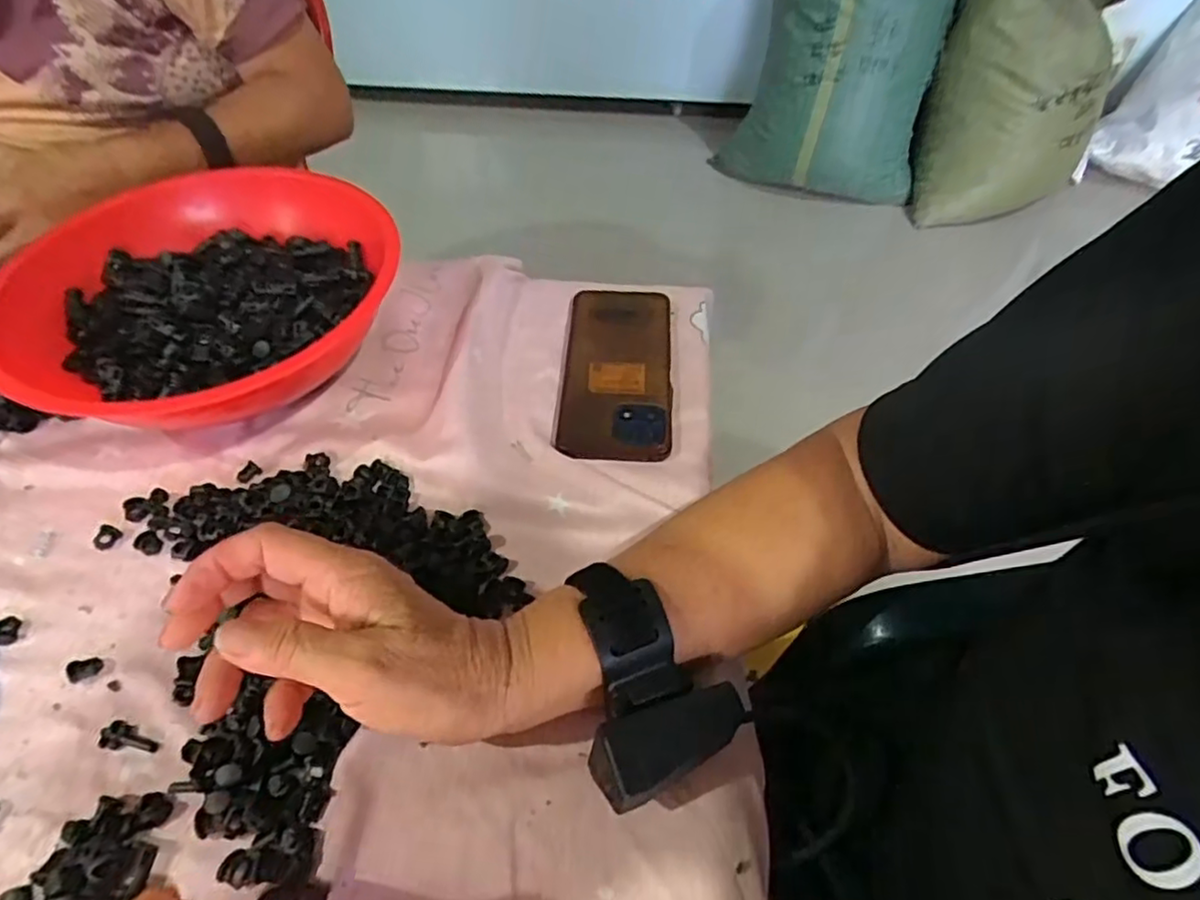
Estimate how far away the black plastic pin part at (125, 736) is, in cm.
31.2
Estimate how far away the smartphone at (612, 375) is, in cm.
46.2
